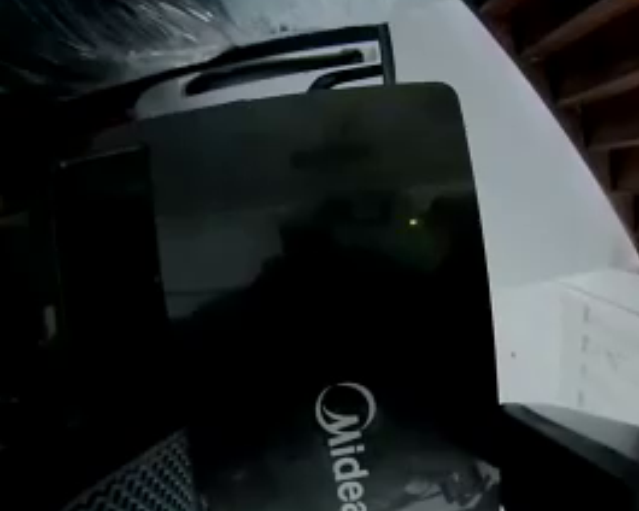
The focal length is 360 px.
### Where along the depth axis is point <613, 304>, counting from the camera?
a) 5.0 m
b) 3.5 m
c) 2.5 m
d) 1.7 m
d) 1.7 m

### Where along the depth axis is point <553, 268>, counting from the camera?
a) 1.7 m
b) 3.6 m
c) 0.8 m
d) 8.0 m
a) 1.7 m

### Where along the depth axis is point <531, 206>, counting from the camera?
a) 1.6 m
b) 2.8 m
a) 1.6 m

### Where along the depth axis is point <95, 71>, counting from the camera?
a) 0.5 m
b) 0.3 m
a) 0.5 m

